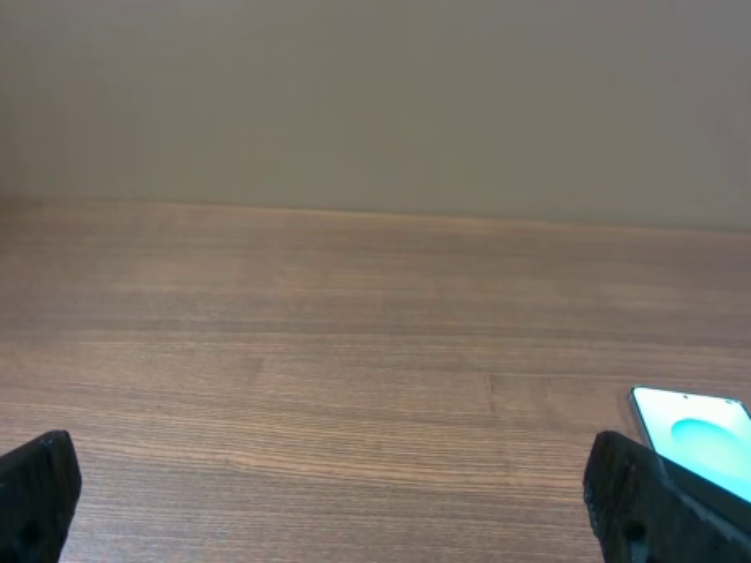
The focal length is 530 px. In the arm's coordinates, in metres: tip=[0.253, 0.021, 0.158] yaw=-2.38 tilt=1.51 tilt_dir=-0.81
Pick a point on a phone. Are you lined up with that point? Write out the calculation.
Phone: at (699, 427)
Where the gripper would land if lowered vertically: below the image
Offset right in the image ≈ 0.233 m
Offset up in the image ≈ 0.173 m
Image right, in the arm's axes = (cos(yaw), sin(yaw)) = (cos(-2.38), sin(-2.38)) = (-0.724, -0.690)
Image up, in the arm's axes = (-sin(yaw), cos(yaw)) = (0.690, -0.724)
Move = offset right × image right + offset up × image up = 0.233 × (-0.724, -0.690) + 0.173 × (0.690, -0.724) = (-0.049, -0.286) m
New position = tip + move = (0.253, 0.021) + (-0.049, -0.286) = (0.204, -0.265) m
Length of the move = √((-0.049)² + (-0.286)²) = 0.290 m
Lined up (within 0.02 m)? 0.290 ≥ 0.02, so no
